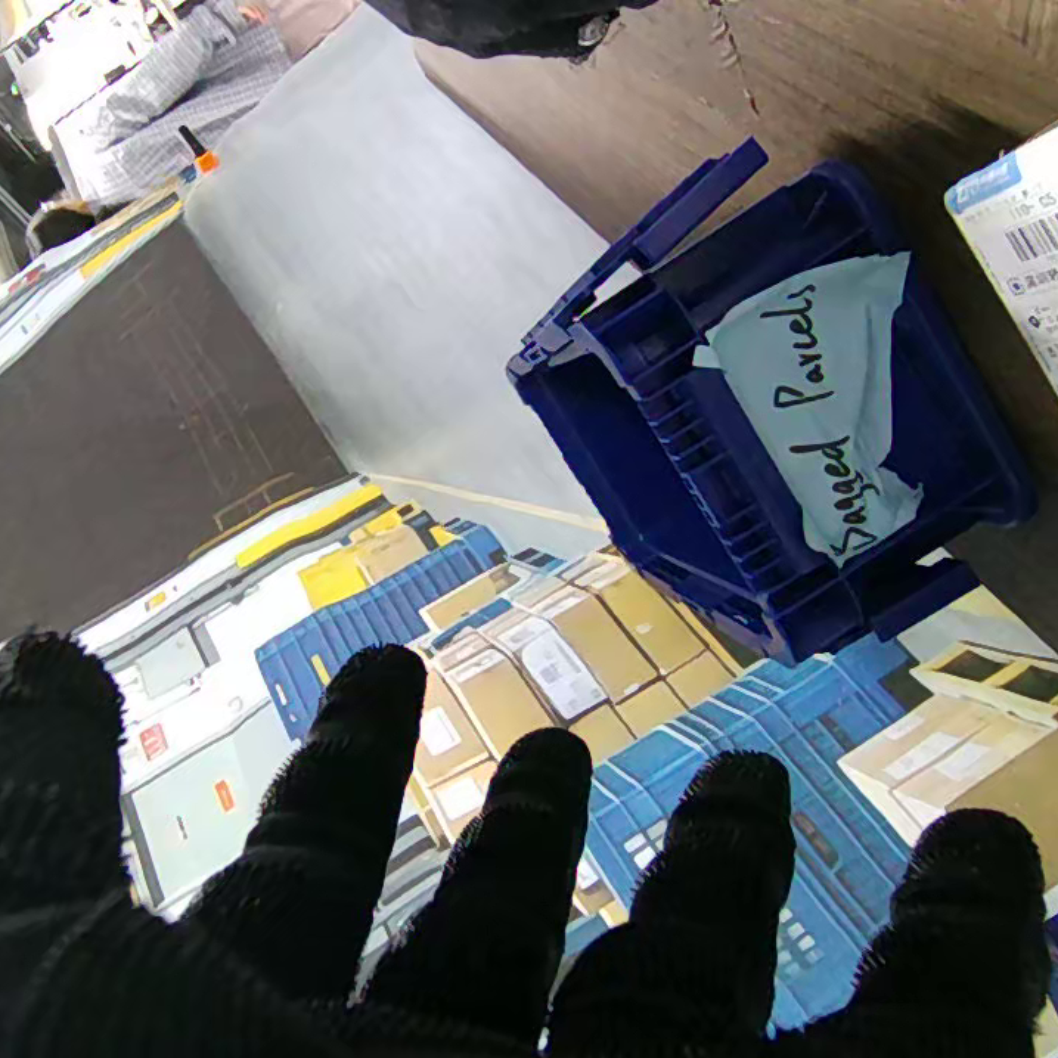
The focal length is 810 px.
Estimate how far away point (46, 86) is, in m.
4.734
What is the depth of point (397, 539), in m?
0.695
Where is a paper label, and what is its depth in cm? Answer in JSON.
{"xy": [939, 742], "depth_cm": 51.5}
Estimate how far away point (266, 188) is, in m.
0.949
